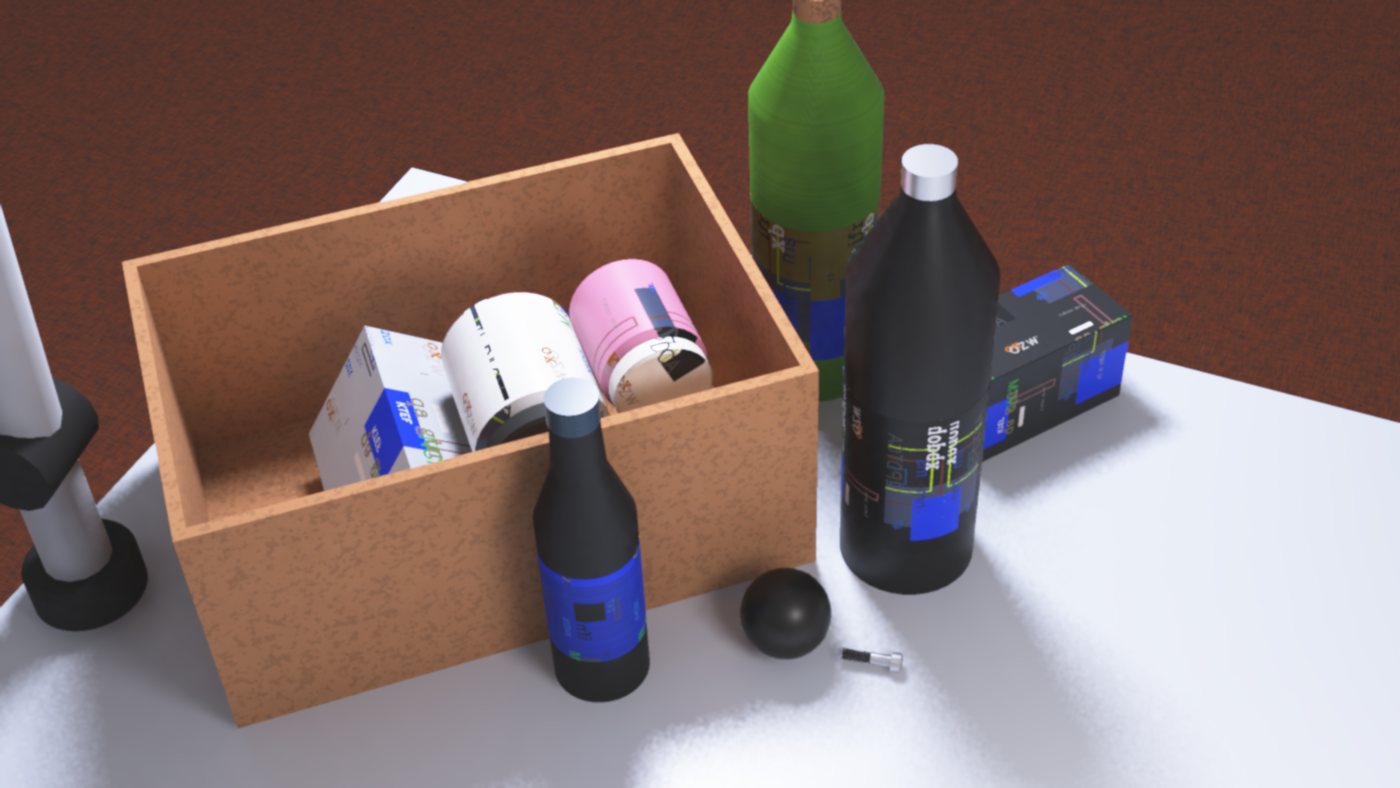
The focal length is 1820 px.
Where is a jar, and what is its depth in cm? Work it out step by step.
Location: (638, 336)
Opposite edges: (588, 359), (686, 314)
Size in the image = √((686 − 588)² + (359 − 314)²) = 108 px
Actual size ≈ 6.7 cm
Depth = focal length × actual size / size in the image = 1820 × 6.7 / 108 = 112.9 cm
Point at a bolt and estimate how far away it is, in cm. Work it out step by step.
Location: (875, 658)
Opposite edges: (841, 657), (902, 662)
Size in the image = √((902 − 841)² + (662 − 657)²) = 61 px
Actual size ≈ 3.8 cm
Depth = focal length × actual size / size in the image = 1820 × 3.8 / 61 = 113.4 cm
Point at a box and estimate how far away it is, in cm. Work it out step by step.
Location: (1052, 356)
Opposite edges: (1053, 427), (1069, 264)
Size in the image = √((1069 − 1053)² + (427 − 264)²) = 164 px
Actual size ≈ 11.6 cm
Depth = focal length × actual size / size in the image = 1820 × 11.6 / 164 = 128.7 cm
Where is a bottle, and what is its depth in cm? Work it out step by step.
Location: (589, 554)
Opposite edges: (536, 545), (638, 534)
Size in the image = √((638 − 536)² + (545 − 534)²) = 103 px
Actual size ≈ 5.8 cm
Depth = focal length × actual size / size in the image = 1820 × 5.8 / 103 = 102.5 cm
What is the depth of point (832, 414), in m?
1.295
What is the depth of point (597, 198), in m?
1.262
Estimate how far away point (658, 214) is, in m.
1.290
